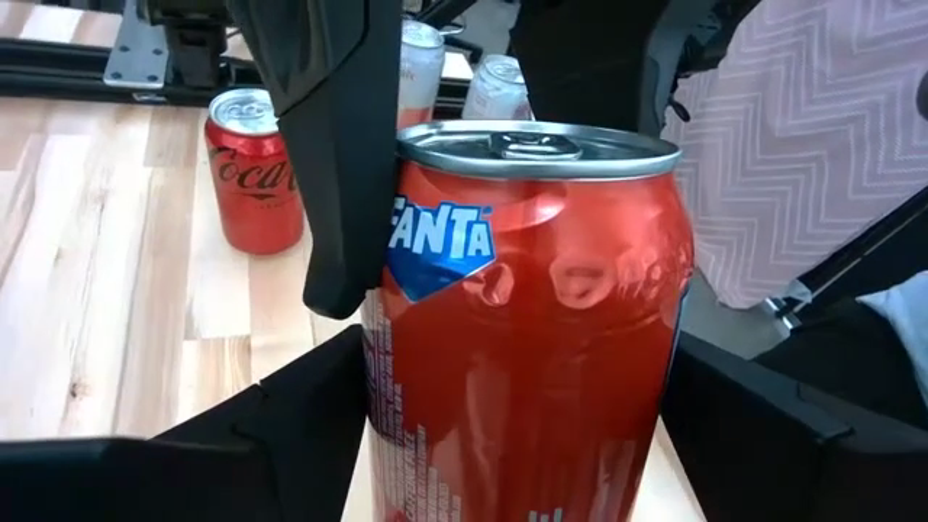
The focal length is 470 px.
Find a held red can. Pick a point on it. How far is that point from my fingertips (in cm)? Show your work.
Where the fingertips would meet: at (511, 347), depth ≈ 11.0 cm
Held red can: at (529, 319), depth ≈ 7.3 cm
Forward = object depth - fingertip depth = 7.3 - 11.0 = -3.7 cm
Right of the fingertips ≈ -0.1 cm
Down from the fingertips ≈ -1.1 cm
Straight-line distance = sqrt(forward^2 + right^2 + down^2) = sqrt((-3.7)^2 + (-0.1)^2 + (-1.1)^2) = 3.9 cm
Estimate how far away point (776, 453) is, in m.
0.07
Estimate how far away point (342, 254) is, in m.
0.08
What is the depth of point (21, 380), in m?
0.28
